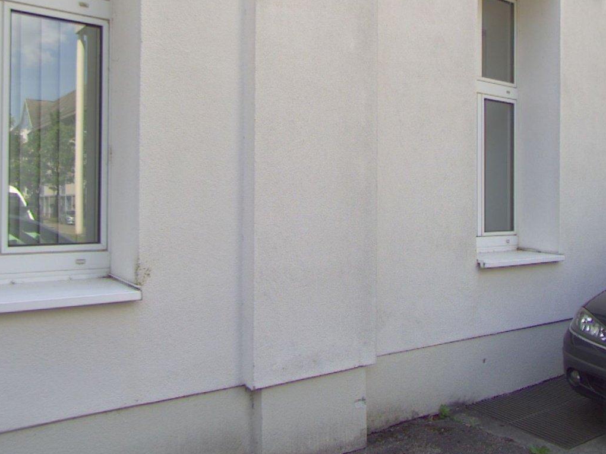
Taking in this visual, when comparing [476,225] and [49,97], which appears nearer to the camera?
[49,97]

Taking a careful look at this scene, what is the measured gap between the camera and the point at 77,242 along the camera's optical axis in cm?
328

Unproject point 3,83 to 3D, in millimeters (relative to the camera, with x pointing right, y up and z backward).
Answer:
(-1675, 774, -3203)

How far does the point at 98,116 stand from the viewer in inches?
121

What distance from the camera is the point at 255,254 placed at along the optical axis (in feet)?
10.2

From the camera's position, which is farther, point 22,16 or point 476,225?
point 476,225

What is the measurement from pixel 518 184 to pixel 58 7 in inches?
160

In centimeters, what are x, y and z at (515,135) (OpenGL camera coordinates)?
(192, 80, -531)

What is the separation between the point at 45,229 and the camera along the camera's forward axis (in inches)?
135

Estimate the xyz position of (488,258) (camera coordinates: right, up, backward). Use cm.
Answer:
(156, -25, -496)

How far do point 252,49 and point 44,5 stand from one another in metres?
1.06

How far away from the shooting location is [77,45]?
350cm

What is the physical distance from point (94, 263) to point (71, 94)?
109cm

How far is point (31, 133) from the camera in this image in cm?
335

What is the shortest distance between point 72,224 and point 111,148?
0.81 m

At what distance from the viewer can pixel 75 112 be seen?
11.5ft

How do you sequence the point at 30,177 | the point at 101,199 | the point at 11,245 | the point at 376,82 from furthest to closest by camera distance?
the point at 376,82 → the point at 30,177 → the point at 101,199 → the point at 11,245

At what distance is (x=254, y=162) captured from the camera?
3060 mm

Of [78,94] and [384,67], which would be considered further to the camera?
[384,67]

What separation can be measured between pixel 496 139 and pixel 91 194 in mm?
3959

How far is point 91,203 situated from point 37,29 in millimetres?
1117

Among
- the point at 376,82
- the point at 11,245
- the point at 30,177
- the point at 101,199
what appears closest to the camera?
the point at 11,245

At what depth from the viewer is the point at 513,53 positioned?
17.5 feet
